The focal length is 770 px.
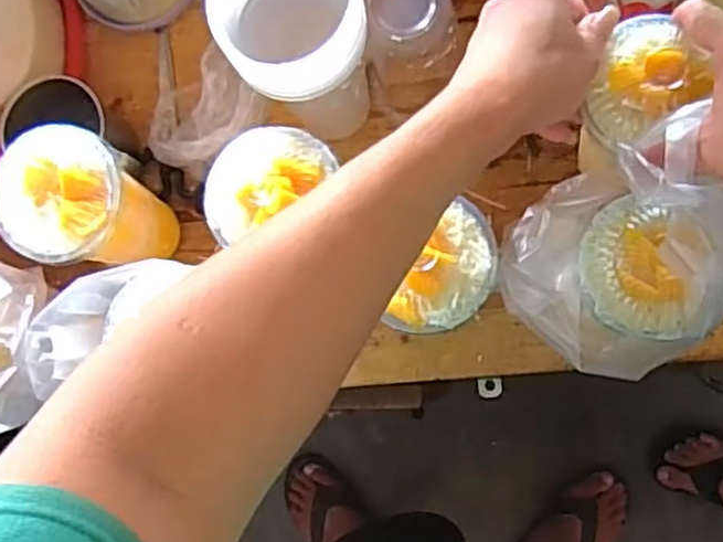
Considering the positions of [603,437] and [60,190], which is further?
[603,437]

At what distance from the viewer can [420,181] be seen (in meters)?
0.369

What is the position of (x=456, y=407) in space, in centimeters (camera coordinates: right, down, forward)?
(17.7, 25.6, 139.5)

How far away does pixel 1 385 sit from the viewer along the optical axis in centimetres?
49.1

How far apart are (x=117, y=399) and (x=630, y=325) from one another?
288mm

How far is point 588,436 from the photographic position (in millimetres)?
1374

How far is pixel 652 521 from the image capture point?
4.407ft

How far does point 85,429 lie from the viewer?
0.959 feet

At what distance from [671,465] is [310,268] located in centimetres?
120.3

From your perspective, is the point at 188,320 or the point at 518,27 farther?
the point at 518,27

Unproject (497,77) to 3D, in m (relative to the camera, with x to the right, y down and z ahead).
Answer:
(0.068, -0.095, 0.386)

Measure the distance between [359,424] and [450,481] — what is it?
0.214m

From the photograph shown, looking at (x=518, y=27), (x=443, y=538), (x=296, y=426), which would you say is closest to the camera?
(x=296, y=426)

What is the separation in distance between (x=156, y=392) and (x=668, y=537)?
128.4 centimetres

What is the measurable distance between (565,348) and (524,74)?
0.170 metres

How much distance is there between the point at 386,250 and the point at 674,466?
3.822 ft

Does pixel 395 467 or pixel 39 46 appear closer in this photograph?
pixel 39 46

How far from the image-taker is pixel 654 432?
4.413 feet

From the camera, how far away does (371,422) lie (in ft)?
4.887

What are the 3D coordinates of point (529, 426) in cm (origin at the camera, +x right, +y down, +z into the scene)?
(31.0, 28.9, 138.3)

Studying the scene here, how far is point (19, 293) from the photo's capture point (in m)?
0.507

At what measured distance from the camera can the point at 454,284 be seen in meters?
0.453

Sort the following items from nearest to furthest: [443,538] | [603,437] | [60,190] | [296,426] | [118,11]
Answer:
[296,426] → [60,190] → [118,11] → [443,538] → [603,437]
